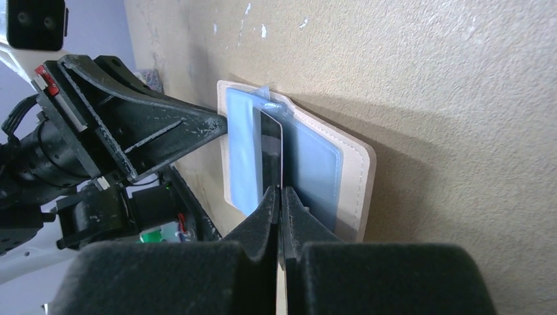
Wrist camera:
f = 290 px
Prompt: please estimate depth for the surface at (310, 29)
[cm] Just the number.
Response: 13.0

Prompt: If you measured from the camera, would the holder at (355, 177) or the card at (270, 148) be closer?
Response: holder

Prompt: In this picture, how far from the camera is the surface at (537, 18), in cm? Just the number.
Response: 6.6

